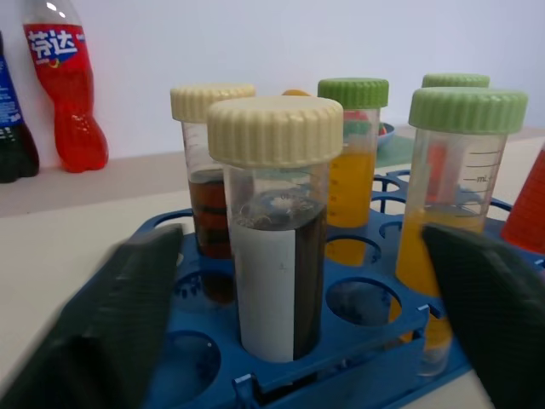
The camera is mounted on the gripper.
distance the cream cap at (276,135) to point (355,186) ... 10.9 cm
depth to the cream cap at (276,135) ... 8.0 cm
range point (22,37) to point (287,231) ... 50.4 cm
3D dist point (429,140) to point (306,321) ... 7.4 cm
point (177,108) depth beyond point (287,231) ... 4.7 cm
